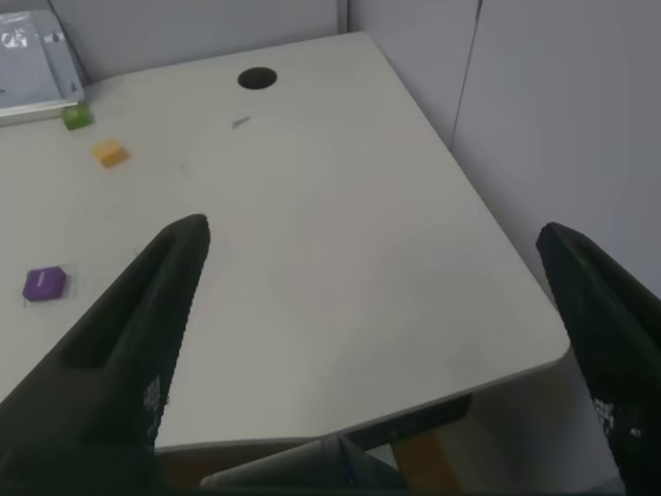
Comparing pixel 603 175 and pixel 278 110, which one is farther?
pixel 278 110

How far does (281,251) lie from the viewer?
0.47 metres

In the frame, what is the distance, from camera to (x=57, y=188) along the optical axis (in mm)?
545

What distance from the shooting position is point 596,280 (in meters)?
0.10

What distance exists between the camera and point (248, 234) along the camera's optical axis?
490mm

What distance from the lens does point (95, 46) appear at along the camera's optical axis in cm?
65.4

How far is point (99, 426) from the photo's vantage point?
0.07 m

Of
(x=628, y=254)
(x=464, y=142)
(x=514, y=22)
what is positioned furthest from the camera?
(x=464, y=142)

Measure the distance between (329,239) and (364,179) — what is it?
97 millimetres

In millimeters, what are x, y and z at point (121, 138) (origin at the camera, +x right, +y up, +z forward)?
(-277, 145, 598)

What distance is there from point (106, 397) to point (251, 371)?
0.34 metres

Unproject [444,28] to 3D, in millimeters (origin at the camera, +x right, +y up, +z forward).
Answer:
(134, 258, 524)

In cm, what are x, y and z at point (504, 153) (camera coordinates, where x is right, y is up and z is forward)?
(19.0, 10.3, 48.3)

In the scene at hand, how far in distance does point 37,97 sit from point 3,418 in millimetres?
693

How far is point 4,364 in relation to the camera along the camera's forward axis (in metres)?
0.41

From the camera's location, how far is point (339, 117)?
0.61m

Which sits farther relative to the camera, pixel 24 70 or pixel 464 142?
pixel 24 70

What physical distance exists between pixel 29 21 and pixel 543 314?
0.71 m

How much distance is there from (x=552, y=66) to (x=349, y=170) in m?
0.24

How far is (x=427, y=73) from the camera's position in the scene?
1.935 ft

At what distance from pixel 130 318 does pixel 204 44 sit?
0.71m

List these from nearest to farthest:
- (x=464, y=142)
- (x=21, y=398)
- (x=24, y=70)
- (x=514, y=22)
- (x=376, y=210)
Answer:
(x=21, y=398) → (x=514, y=22) → (x=376, y=210) → (x=464, y=142) → (x=24, y=70)

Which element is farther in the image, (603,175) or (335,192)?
(335,192)
